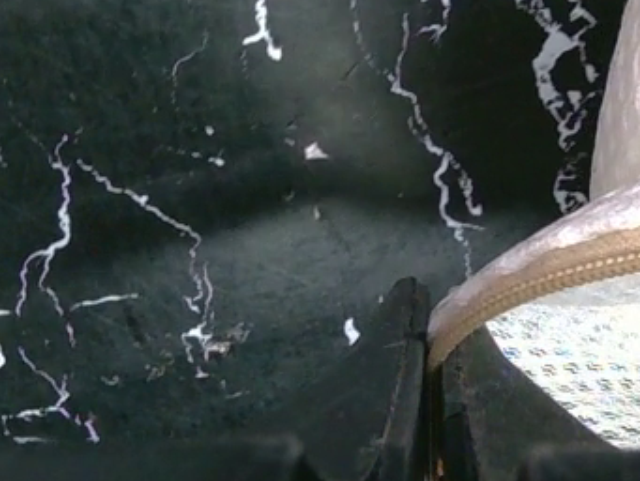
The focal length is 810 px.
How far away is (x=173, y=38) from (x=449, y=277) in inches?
4.08

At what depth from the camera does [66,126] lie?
0.209 meters

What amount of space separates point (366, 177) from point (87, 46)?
78 mm

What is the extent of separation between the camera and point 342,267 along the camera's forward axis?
0.775ft

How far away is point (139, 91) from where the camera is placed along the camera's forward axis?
0.208 meters

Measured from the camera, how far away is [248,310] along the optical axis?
0.236 metres

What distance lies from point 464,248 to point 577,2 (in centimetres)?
7.8

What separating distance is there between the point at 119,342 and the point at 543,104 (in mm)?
136

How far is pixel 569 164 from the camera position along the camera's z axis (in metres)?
0.236

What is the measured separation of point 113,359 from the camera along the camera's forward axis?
0.234 metres

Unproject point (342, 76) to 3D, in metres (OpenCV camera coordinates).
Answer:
(0.007, -0.044, 0.215)

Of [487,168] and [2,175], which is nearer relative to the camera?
[2,175]

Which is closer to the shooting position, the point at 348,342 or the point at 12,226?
the point at 12,226

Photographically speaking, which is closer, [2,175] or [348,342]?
[2,175]

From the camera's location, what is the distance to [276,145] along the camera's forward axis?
21.9 centimetres

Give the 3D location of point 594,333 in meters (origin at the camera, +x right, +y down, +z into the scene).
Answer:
(0.055, 0.019, 0.157)

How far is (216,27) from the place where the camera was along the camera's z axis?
0.206 metres

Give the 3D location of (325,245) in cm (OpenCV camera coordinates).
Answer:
(0.2, 0.1, 23.2)

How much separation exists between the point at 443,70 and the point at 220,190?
0.225 ft

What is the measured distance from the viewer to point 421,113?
0.223 metres

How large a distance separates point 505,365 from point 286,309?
13.9 cm
